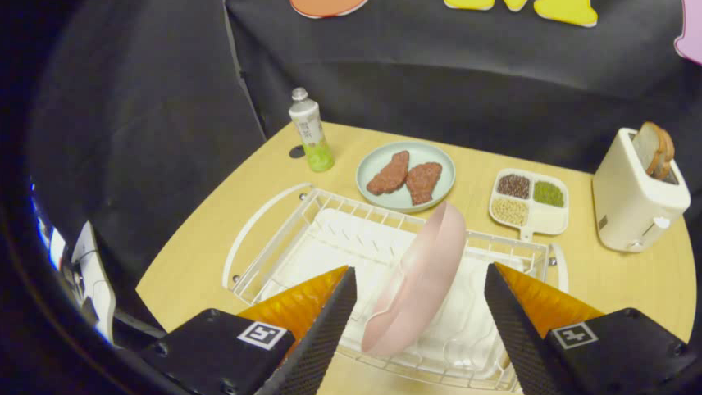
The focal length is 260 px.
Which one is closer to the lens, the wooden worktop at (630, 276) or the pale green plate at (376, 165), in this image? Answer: The wooden worktop.
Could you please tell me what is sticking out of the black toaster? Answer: The toaster is white, with bread sticking out.
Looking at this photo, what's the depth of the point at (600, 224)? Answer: 0.320 m.
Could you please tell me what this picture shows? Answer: A two-fingered gripper is positioned over a white wire rack holding a pink dish, on a light wooden table with food items, a bottle and a toaster.
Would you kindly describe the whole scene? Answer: A light wooden table stands in front of dark fabric, with a white wire rack holding a pink dish near the gripper's two fingers. Behind the rack are a bottle with a green lower part, a plate with two brown pieces that look like meat, and a white divided dish with different fillings. A white toaster with bread in it stands on the right.
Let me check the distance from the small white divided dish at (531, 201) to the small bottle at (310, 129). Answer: 0.471 m.
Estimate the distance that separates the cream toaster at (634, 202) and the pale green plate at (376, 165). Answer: 0.521 m.
